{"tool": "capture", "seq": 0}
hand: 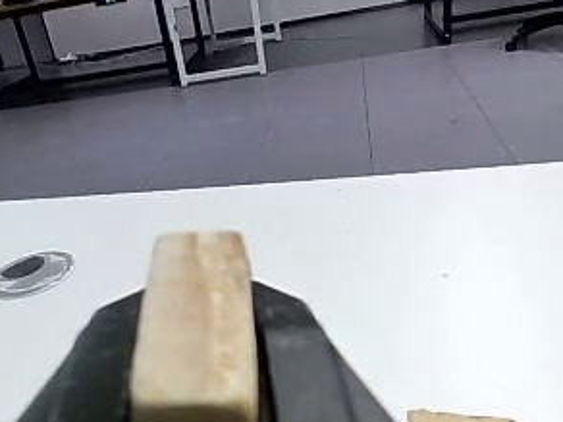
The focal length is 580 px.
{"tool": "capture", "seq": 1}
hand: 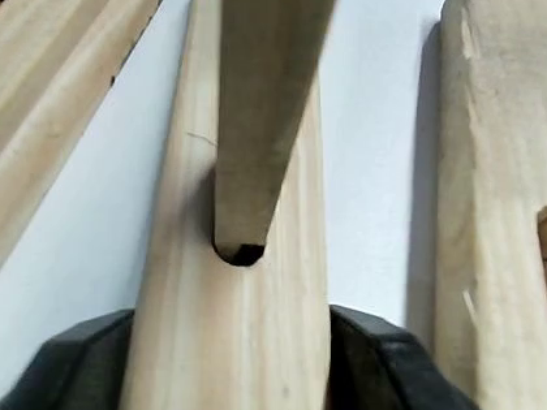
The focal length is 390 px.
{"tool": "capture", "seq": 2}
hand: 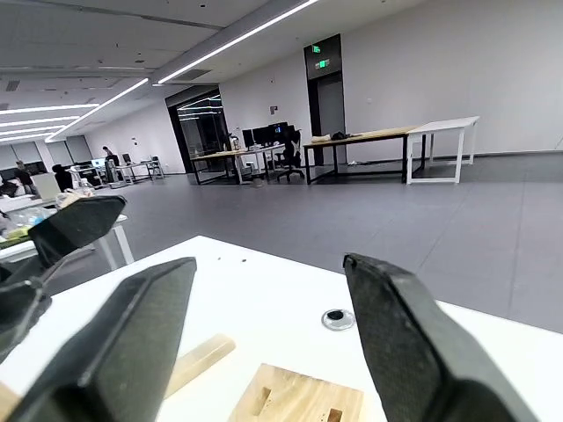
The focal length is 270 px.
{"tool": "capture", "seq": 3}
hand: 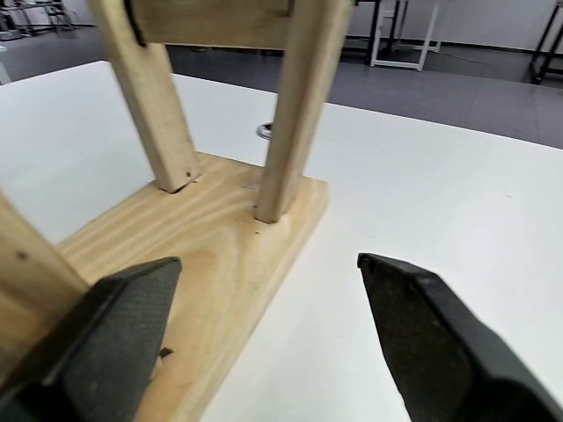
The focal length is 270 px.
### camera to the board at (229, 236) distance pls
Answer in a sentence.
In camera coordinates, the board at (229, 236) has a depth of 17.0cm.

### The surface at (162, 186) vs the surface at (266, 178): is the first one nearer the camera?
nope

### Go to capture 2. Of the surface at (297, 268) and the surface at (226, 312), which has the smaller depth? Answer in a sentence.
Looking at the surface at (297, 268) and the surface at (226, 312), what sits nearer the lens is the surface at (226, 312).

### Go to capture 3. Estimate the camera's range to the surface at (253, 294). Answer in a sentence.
The surface at (253, 294) appears at a camera distance of 14.0cm.

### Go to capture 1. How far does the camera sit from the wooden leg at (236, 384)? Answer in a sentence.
Looking through the camera, the wooden leg at (236, 384) is about 7.1cm away.

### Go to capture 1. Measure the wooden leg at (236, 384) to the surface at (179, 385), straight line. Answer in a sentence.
The estimated distance from the surface at (179, 385) to the wooden leg at (236, 384) is 1.1cm.

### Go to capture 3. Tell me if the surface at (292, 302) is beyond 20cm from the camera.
nope

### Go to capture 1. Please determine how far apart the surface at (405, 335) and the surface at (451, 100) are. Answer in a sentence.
The estimated distance from the surface at (451, 100) to the surface at (405, 335) is 9.9cm.

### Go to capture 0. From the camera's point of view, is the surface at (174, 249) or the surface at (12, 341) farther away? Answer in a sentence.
Looking at the surface at (12, 341) and the surface at (174, 249), the one further back is the surface at (12, 341).

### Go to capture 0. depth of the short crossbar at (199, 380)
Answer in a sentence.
The scene depth at the short crossbar at (199, 380) is 6.2cm.

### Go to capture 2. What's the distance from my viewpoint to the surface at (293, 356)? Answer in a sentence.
The estimated depth of the surface at (293, 356) from the camera is 34.6cm.

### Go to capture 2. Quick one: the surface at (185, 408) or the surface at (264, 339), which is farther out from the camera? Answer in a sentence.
Measured from the camera, the farther of the surface at (264, 339) and the surface at (185, 408) is the surface at (264, 339).

